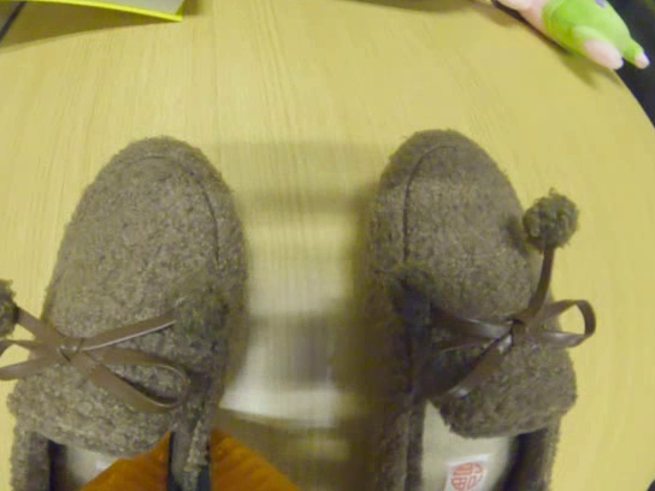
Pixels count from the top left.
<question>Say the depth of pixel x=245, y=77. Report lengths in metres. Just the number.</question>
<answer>0.240</answer>
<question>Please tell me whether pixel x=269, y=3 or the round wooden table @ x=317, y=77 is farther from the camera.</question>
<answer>pixel x=269, y=3</answer>
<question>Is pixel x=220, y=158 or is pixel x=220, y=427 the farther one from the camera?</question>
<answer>pixel x=220, y=158</answer>
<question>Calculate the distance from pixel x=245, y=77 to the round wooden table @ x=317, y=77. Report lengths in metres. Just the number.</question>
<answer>0.048</answer>
